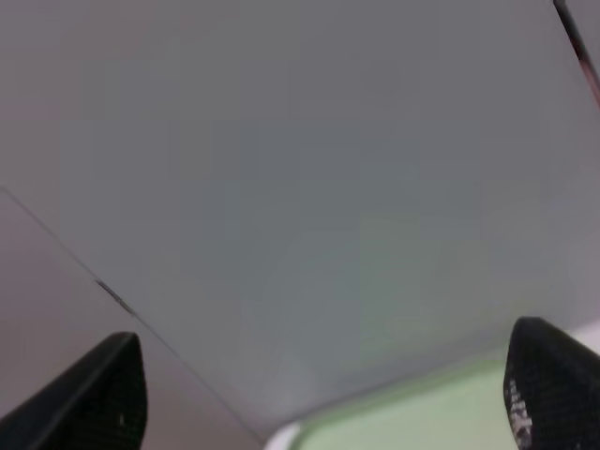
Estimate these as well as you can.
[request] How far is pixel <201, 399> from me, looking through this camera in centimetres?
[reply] 58.1
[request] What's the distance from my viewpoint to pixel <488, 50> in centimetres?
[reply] 36.4
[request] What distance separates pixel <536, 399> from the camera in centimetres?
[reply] 9.9
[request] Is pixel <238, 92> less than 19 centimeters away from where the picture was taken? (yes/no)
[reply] no
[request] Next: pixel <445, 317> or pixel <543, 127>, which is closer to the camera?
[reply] pixel <543, 127>
